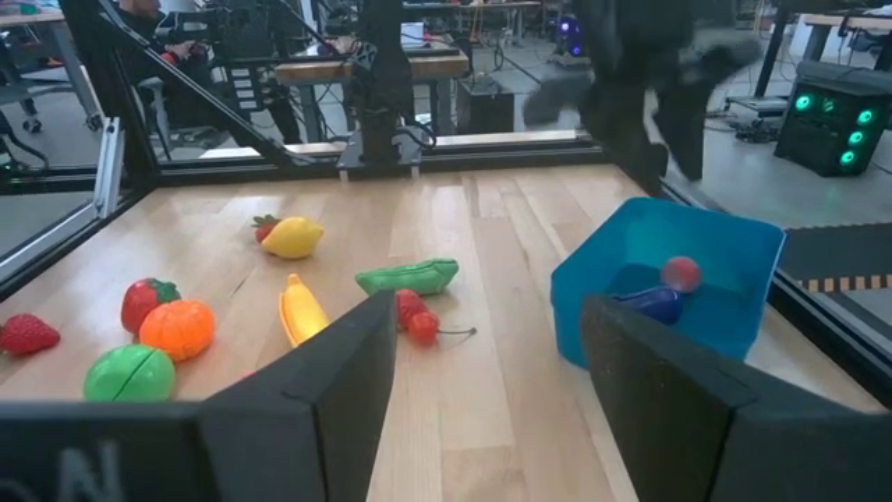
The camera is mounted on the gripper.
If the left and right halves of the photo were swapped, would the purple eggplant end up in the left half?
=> Yes
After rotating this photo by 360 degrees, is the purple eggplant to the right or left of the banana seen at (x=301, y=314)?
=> Right
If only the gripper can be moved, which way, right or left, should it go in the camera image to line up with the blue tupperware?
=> Right
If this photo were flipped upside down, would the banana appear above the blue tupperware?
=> Yes
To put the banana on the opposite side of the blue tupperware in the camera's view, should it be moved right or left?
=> Right
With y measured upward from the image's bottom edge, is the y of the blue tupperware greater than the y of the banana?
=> Yes
